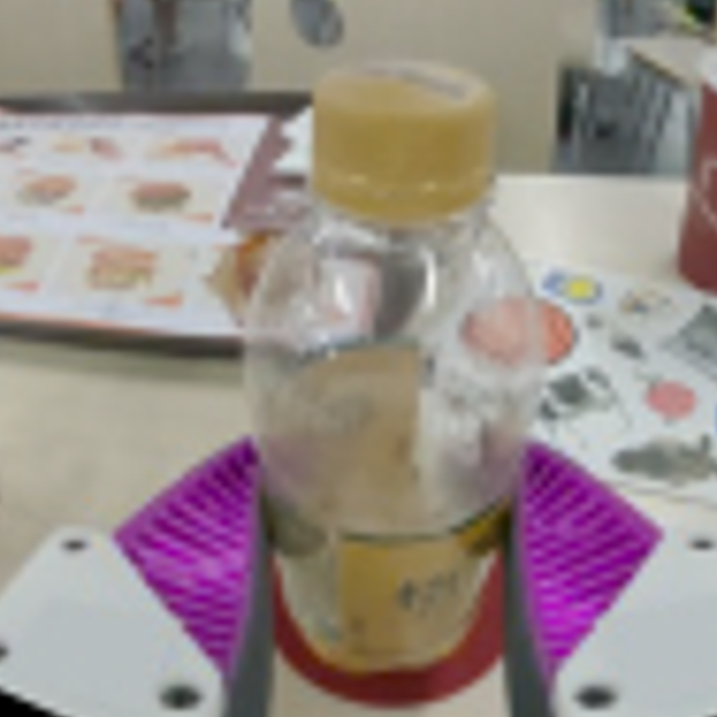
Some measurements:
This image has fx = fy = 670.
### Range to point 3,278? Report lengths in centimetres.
34.5 cm

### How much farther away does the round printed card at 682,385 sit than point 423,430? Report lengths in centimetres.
19.8 cm

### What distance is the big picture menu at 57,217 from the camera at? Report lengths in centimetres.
39.1 cm

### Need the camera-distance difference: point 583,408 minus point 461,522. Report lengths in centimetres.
17.6 cm

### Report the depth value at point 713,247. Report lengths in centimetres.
33.2 cm

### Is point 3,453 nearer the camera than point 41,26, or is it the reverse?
point 3,453

